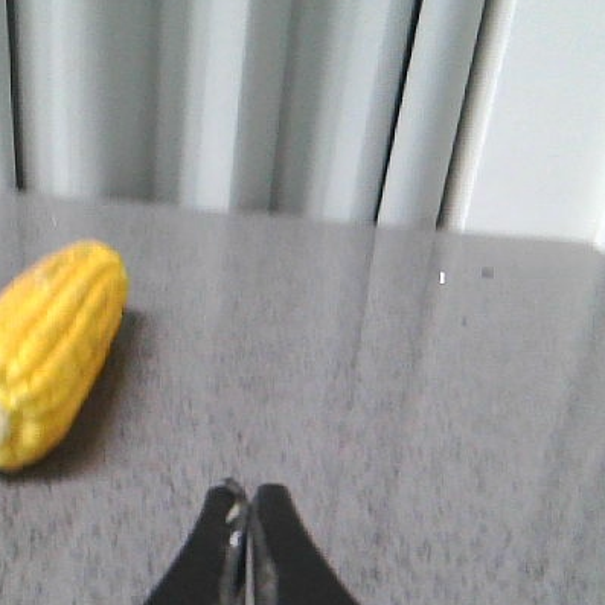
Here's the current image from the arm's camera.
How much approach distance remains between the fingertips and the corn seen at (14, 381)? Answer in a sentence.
The remaining forward travel before the fingers are even with the corn seen at (14, 381) is 0.132 m.
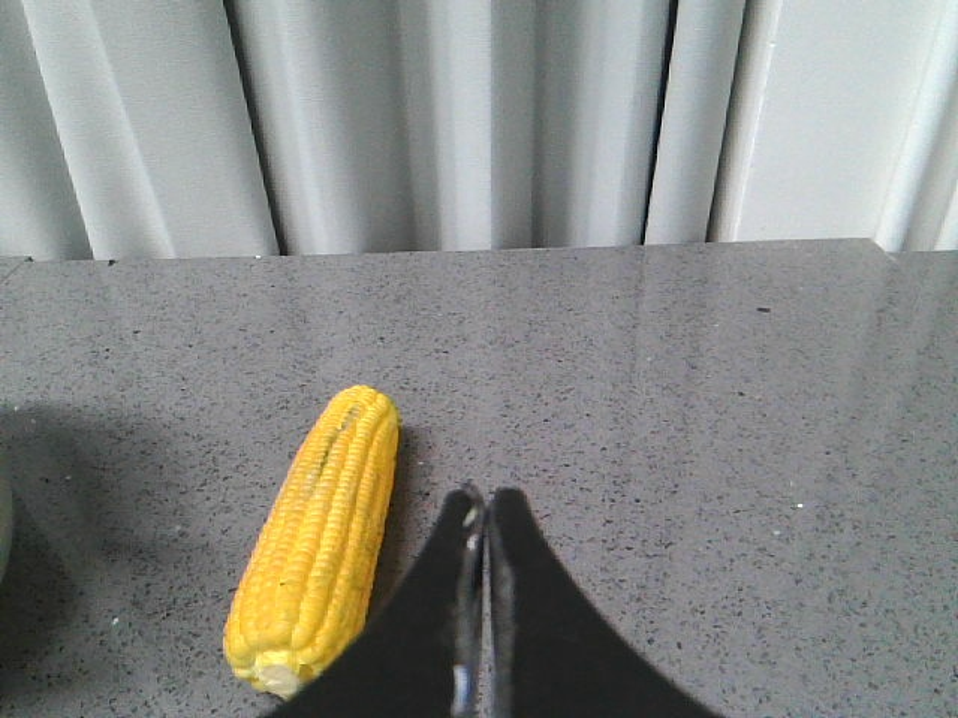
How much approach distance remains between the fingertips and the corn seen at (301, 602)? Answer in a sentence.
The remaining forward travel before the fingers are even with the corn seen at (301, 602) is 0.116 m.
